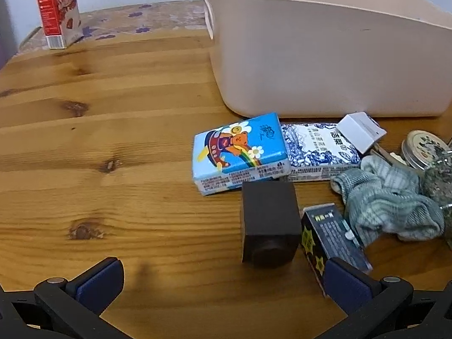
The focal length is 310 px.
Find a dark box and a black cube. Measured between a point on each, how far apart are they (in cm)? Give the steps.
Dark box: pixel (329, 242), depth ≈ 17.2 cm
Black cube: pixel (268, 228), depth ≈ 16.8 cm
Difference in the image plane ≈ 3.8 cm
Depth difference = 17.2 − 16.8 = 0.4 cm
Straight-line distance = √(difference in the image plane² + depth difference²) = √(3.8² + 0.4²) = 3.8 cm
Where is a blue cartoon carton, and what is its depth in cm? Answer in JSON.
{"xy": [239, 152], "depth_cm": 20.8}
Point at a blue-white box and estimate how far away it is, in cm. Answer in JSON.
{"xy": [317, 152], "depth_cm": 22.4}
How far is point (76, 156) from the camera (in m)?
0.251
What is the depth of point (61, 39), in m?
0.406
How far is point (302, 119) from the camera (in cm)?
28.4
